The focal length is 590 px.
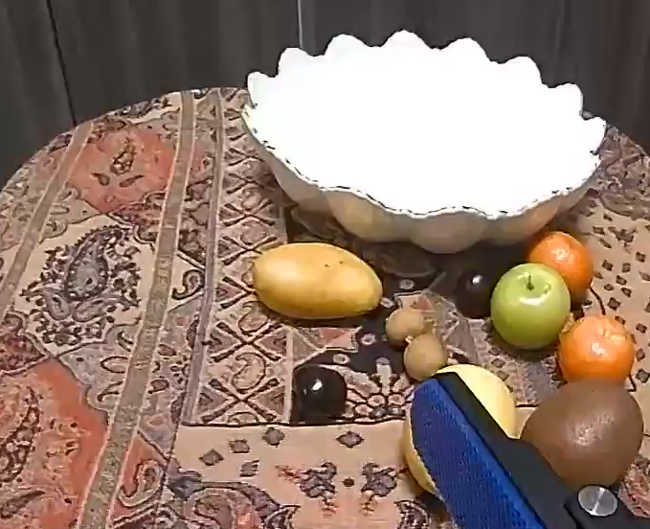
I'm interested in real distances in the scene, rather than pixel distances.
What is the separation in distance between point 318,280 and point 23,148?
853 millimetres

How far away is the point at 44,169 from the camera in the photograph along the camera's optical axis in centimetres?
46.8

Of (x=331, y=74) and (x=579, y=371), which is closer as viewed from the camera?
(x=579, y=371)

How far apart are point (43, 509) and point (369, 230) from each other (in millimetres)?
242

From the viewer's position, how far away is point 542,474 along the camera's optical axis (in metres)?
0.086

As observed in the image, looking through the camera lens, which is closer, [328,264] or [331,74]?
[328,264]

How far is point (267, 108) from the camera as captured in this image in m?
0.461

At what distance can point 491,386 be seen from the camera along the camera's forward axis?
0.853ft

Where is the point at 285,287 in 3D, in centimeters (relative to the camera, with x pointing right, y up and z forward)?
(-2.2, -1.3, 33.7)

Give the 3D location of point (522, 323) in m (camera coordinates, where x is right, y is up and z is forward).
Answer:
(0.113, -0.034, 0.321)

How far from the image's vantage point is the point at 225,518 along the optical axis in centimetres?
25.1

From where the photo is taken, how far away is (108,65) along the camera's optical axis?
0.876 metres

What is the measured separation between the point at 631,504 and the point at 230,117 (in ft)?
1.537

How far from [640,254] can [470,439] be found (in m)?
0.376

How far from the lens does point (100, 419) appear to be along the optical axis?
286 millimetres

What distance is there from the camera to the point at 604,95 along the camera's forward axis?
2.536ft

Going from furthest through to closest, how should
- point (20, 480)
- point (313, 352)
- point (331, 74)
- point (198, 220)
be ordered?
point (331, 74) → point (198, 220) → point (313, 352) → point (20, 480)

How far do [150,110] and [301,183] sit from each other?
26.9 centimetres

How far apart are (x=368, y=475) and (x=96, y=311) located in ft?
0.629

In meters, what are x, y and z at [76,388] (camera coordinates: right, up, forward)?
(-0.133, -0.071, 0.298)

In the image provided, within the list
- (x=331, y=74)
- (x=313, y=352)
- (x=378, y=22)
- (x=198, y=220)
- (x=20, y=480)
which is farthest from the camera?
(x=378, y=22)

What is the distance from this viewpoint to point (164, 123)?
1.778 feet

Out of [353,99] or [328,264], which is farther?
[353,99]
